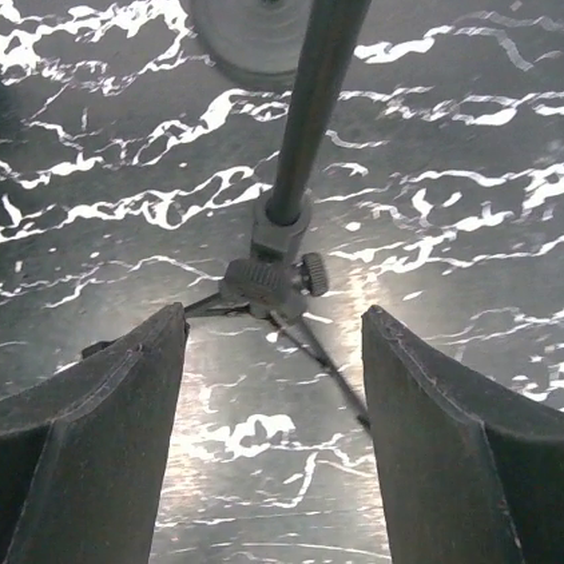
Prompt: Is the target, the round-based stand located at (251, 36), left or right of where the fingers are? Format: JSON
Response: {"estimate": "left"}

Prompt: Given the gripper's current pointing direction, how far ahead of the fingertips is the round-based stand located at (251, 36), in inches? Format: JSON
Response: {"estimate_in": 9.9}

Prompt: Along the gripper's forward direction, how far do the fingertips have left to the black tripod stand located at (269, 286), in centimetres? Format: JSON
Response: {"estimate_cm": 2.2}

